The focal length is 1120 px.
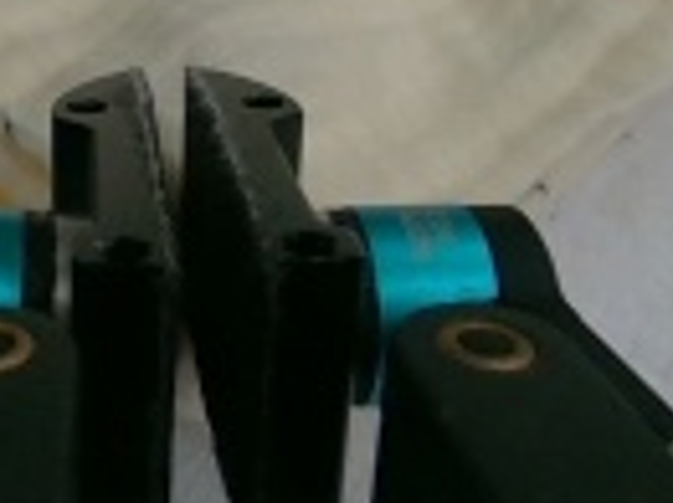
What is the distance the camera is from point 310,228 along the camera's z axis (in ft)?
0.269

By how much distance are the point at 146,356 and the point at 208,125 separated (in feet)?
0.078

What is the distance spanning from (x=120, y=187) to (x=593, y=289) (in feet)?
0.258

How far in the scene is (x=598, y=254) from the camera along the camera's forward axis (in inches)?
6.00

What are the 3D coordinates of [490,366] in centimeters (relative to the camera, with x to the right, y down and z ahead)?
(0.9, 0.7, 7.4)

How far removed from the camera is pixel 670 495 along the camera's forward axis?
6.5 cm

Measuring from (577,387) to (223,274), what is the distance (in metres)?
0.030

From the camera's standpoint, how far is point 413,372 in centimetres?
7.3

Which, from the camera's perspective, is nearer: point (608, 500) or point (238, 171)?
point (608, 500)

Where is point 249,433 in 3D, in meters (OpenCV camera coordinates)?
(-0.007, 0.013, 0.086)

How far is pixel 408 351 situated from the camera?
0.244 feet

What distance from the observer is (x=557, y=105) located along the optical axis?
156 millimetres

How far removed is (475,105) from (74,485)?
98 mm

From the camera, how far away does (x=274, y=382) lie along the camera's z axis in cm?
8.2

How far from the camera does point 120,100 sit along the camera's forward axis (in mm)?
100

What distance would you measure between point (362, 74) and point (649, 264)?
42 mm

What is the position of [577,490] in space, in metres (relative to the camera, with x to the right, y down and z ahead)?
(0.012, 0.012, 0.064)

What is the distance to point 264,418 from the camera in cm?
8.3
